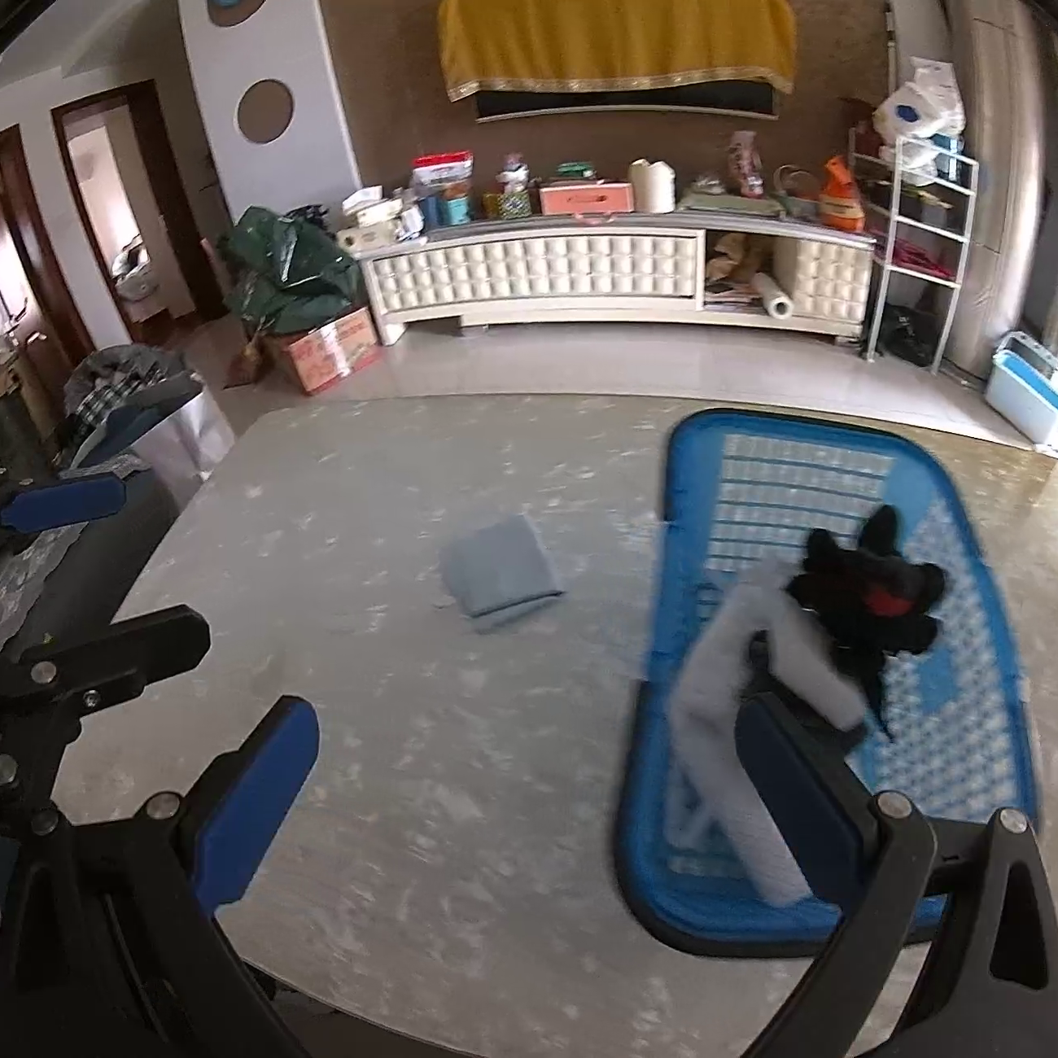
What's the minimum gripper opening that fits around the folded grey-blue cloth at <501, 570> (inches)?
~3 in

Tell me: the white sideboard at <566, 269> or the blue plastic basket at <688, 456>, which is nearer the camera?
the blue plastic basket

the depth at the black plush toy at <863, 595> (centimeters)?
~19 cm

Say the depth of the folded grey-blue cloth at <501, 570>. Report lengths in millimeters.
~371 mm

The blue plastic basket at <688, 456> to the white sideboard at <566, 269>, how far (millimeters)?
~1401 mm

